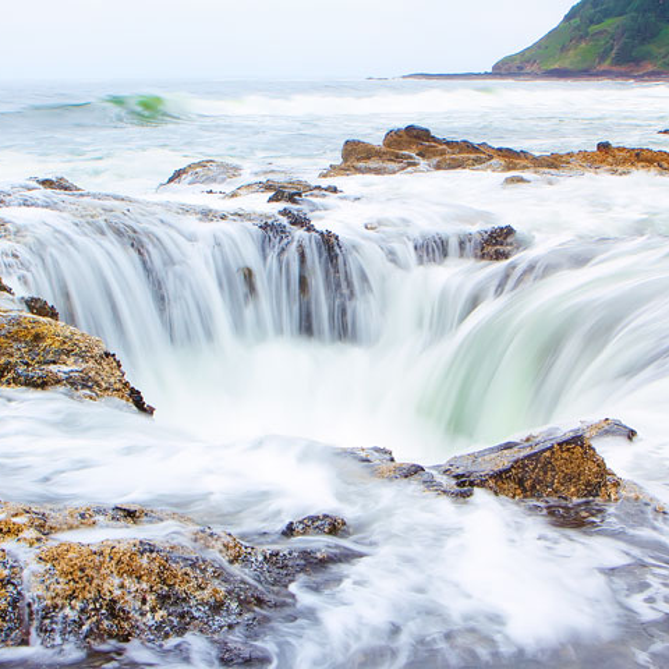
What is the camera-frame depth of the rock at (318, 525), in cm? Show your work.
Opposite edges: (284, 527), (347, 524)
Physical size across the view ≈ 24.9 cm
Apparent size = √((347 - 284)² + (527 - 524)²) = 63 px
Focal length ≈ 730 px
Distance from the camera = focal length × physical size / apparent size = 730 × 24.9 / 63 = 288.5 cm
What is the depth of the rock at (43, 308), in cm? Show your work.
Opposite edges: (24, 303), (58, 312)
Physical size across the view ≈ 24.3 cm
Apparent size = √((58 - 24)² + (312 - 303)²) = 35 px
Distance from the camera = focal length × physical size / apparent size = 730 × 24.3 / 35 = 506.8 cm
